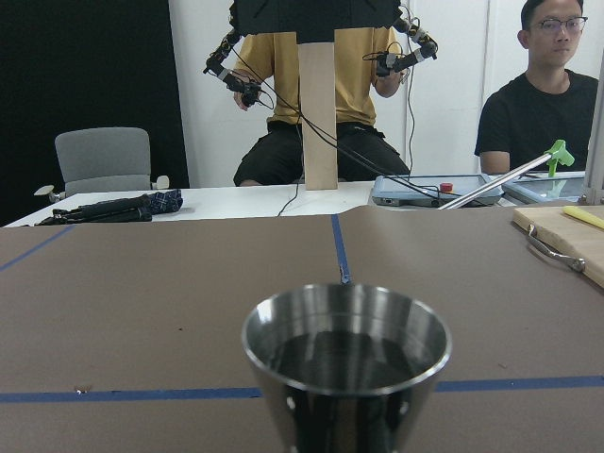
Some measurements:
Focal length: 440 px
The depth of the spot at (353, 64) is 1.57 metres.
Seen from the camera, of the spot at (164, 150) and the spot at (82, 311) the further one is the spot at (164, 150).
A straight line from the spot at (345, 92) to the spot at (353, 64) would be 0.10 metres long.
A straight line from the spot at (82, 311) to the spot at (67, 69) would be 2.23 metres long.
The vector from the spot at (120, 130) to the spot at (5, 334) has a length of 2.04 metres.
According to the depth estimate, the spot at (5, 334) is 0.37 metres from the camera.
